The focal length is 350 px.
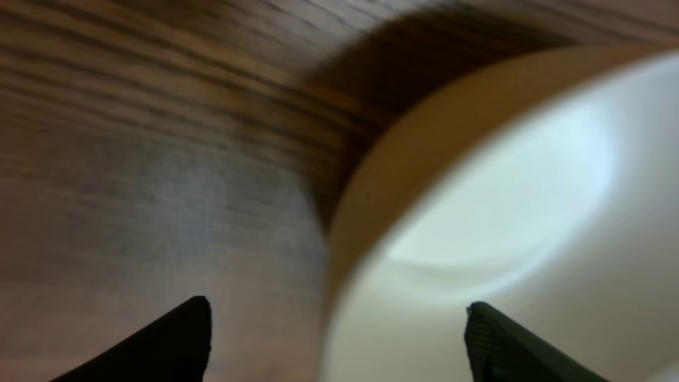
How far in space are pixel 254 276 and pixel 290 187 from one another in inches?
2.03

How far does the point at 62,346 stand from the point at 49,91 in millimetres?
130

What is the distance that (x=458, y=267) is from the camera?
168 millimetres

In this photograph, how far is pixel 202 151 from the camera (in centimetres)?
12.4

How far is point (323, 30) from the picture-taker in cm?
10.9

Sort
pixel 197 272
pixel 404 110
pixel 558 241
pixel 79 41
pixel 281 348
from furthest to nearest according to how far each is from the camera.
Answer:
pixel 281 348, pixel 558 241, pixel 197 272, pixel 404 110, pixel 79 41

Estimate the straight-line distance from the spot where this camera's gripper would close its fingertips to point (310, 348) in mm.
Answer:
120

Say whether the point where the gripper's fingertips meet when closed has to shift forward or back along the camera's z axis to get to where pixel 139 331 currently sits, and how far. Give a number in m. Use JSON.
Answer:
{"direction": "back", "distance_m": 0.024}

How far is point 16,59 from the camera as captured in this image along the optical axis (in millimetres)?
100

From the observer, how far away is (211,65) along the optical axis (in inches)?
4.30

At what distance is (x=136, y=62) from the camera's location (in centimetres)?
10.5

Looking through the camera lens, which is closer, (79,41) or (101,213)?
(79,41)

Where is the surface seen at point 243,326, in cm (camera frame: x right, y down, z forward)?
(-5.1, 7.0, 18.0)

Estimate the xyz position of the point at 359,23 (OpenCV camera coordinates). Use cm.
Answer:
(0.6, -5.4, 11.0)

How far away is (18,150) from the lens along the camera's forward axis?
0.113m

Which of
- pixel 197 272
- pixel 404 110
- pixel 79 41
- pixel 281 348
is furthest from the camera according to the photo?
pixel 281 348

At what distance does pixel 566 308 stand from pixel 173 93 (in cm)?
20.3

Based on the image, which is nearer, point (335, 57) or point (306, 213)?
point (335, 57)

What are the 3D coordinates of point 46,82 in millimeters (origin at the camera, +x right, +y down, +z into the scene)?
(-90, -34, 104)

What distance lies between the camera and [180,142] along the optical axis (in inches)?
4.77

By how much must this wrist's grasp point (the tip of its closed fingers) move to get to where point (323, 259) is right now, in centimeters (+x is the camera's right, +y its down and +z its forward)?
(-0.8, -0.2, 6.9)

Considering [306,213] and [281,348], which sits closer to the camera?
[306,213]

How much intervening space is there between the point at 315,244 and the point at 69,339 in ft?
0.418

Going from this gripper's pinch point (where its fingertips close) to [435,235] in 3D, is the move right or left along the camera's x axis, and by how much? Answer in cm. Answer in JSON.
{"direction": "right", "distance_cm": 4.3}

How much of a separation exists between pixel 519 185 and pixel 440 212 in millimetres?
38

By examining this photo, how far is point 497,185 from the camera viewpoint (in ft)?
0.488

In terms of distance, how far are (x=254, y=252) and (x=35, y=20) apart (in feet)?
0.346
